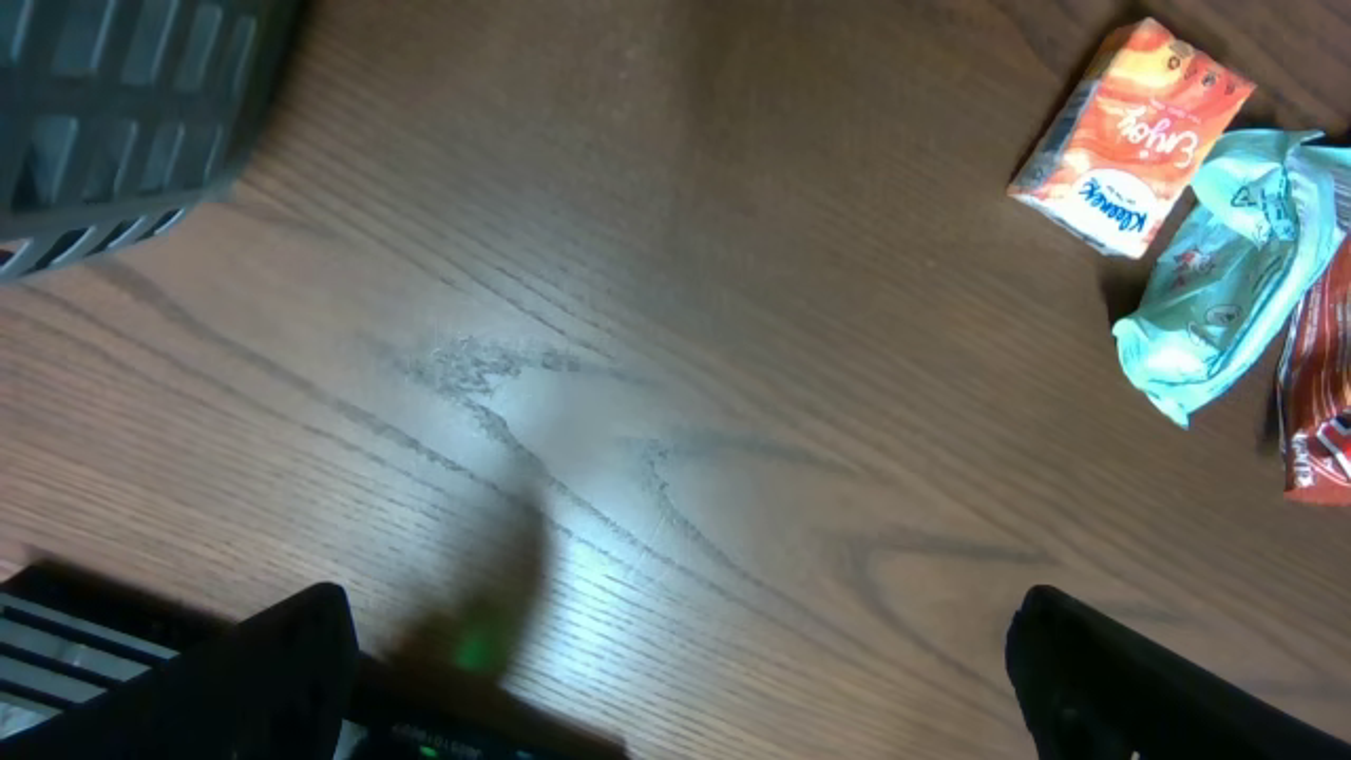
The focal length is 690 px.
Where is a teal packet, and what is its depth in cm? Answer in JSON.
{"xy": [1223, 275], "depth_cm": 27.5}
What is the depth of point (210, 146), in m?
0.228
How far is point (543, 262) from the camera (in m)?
0.291
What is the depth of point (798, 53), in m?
0.271
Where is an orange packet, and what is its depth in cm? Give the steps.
Location: (1128, 138)
Edge pixels: (1068, 97), (1191, 178)
Apparent span = √((1191 - 1068)² + (178 - 97)²) = 147 px
Physical span ≈ 5.5 cm
Depth = focal length × physical span / apparent span = 690 × 5.5 / 147 = 25.8 cm
